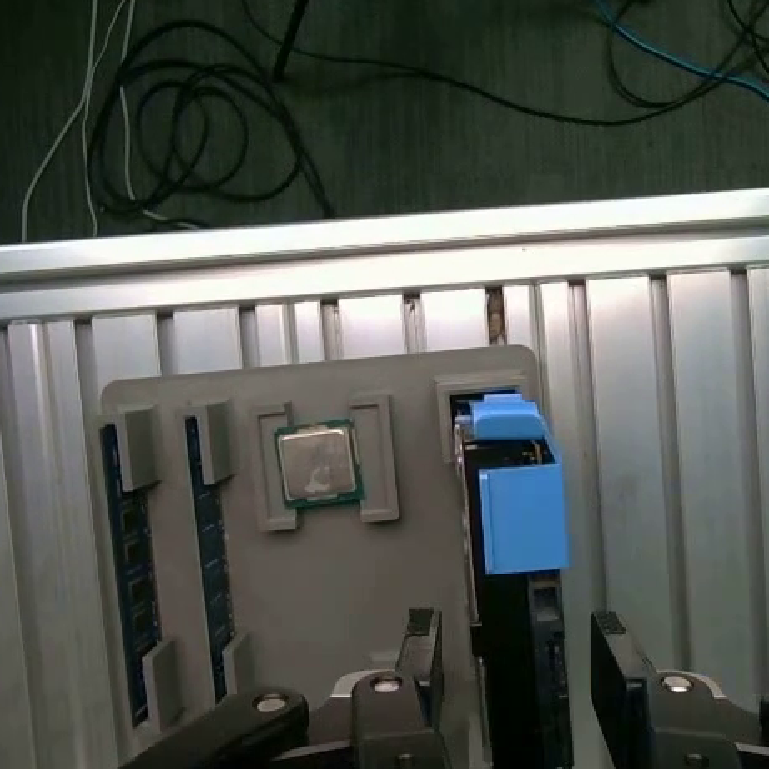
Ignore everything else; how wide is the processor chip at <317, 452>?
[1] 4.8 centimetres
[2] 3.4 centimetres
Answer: 2
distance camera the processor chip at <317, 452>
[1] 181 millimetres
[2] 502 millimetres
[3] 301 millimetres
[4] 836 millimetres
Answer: 3
